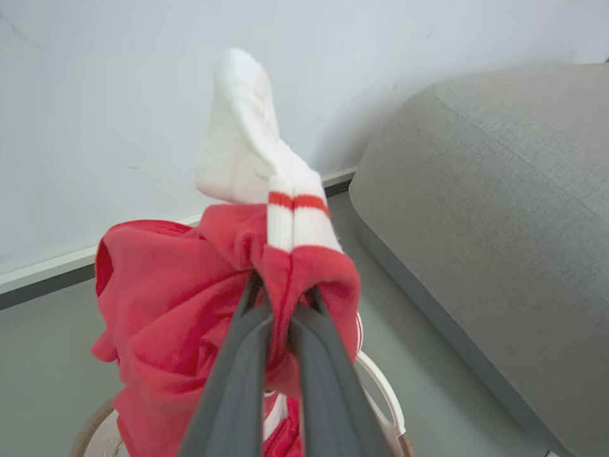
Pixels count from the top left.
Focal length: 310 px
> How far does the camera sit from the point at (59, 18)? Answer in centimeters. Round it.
25
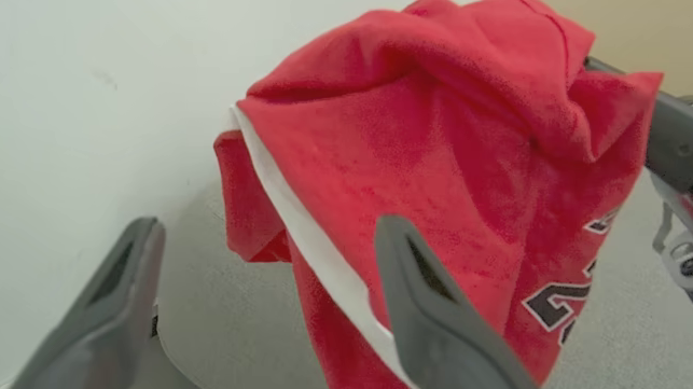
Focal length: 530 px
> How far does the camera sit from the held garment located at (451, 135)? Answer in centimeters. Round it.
19
